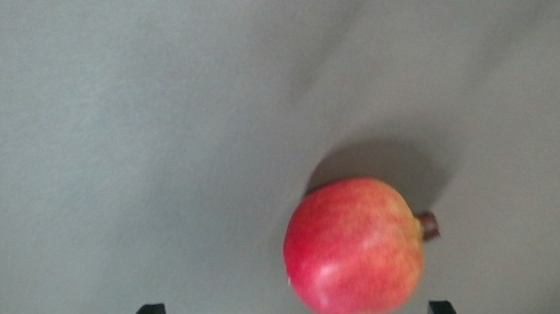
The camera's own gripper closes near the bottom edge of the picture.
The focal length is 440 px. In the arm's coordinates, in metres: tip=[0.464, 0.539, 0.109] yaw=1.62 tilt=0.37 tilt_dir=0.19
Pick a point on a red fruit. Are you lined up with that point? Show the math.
Red fruit: pixel (353, 241)
Going straight down, the gripper lands at: (296, 165)
Error right in the image ≈ 0.028 m
Error up in the image ≈ -0.010 m
Image right, in the arm's axes = (cos(yaw), sin(yaw)) = (cos(1.62), sin(1.62)) = (-0.049, 0.999)
Image up, in the arm's axes = (-sin(yaw), cos(yaw)) = (-0.999, -0.049)
Move = error right · image right + error up · image up = 0.028 · (-0.049, 0.999) + (-0.010) · (-0.999, -0.049) = (0.009, 0.028) m
Goal = tip + move = (0.464, 0.539) + (0.009, 0.028) = (0.473, 0.567) m
Length of the move = √(0.009² + 0.028²) = 0.029 m
Lined up (within 0.02 m)? 0.029 ≥ 0.02, so no
